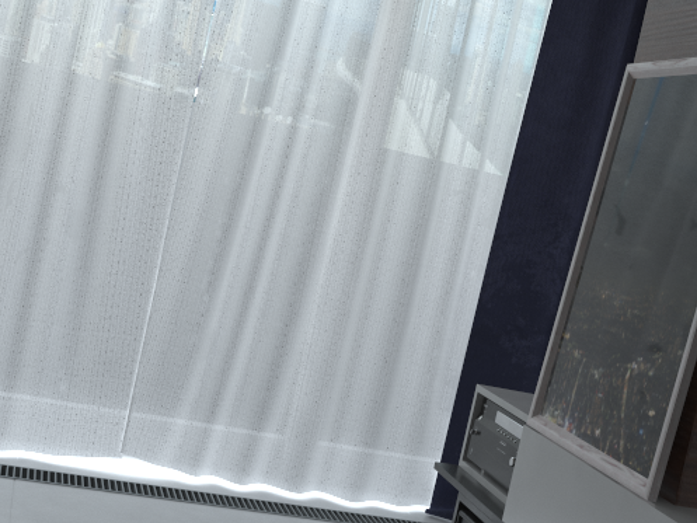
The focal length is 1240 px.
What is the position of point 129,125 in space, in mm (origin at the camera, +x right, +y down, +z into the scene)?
(-567, -355, 3287)

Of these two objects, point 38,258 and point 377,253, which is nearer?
point 38,258

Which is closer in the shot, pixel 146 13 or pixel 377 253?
pixel 146 13

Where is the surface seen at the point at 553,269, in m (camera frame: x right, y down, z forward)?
(0.59, 0.02, 3.52)

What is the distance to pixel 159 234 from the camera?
3.31 metres

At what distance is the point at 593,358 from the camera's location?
7.00 feet

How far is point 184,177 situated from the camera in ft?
10.8

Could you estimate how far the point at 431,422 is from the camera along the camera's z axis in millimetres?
3569

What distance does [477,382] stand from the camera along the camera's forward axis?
11.7ft

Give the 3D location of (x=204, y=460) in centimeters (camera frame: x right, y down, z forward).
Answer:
(-39, 54, 339)

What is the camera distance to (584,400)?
83.8 inches

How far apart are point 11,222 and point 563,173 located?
1.50 metres

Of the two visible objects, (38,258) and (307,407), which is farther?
(307,407)

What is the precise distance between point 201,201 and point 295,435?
2.28 feet

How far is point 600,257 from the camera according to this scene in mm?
2206

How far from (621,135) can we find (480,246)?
1.31m

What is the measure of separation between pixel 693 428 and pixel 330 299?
170 cm

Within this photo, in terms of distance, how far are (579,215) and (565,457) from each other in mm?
1527

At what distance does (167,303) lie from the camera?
335 cm

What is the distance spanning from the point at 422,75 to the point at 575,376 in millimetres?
1485

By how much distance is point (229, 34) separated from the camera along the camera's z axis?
3.29 meters
